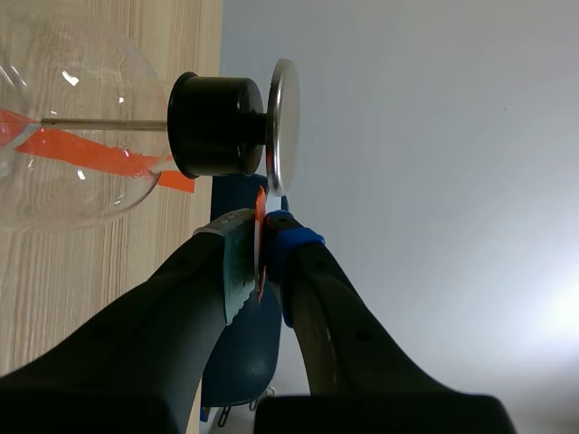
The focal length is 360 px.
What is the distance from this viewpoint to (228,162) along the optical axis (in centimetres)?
12.5

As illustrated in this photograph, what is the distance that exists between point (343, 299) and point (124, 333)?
0.043 metres

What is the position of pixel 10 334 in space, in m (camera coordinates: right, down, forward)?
(-0.168, 0.070, 0.206)

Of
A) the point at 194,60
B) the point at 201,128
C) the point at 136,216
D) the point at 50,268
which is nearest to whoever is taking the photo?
the point at 201,128

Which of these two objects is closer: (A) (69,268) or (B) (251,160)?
(B) (251,160)

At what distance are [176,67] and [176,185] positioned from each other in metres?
0.134

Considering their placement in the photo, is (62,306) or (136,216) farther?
(136,216)

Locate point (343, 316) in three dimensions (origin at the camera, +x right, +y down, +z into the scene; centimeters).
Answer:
(1.0, 2.0, 7.1)

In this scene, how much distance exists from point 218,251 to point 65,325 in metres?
0.222

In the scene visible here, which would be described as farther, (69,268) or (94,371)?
(69,268)

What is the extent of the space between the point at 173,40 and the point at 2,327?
1.037 feet

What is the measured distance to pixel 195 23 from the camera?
0.437 meters

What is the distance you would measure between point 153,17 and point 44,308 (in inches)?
10.94

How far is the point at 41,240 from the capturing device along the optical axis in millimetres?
224

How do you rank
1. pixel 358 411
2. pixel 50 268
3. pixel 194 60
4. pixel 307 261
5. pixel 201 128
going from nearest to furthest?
1. pixel 358 411
2. pixel 307 261
3. pixel 201 128
4. pixel 50 268
5. pixel 194 60

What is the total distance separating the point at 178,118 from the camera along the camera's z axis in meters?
0.119

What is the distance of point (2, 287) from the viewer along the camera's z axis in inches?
7.82

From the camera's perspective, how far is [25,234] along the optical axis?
213 millimetres

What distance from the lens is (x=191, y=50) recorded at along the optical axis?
1.409 feet

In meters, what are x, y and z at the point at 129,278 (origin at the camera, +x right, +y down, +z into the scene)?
(-0.155, 0.060, 0.329)

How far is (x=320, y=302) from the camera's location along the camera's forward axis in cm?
7.6

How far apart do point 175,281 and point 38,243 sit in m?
0.199

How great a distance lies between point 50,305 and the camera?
0.234 meters
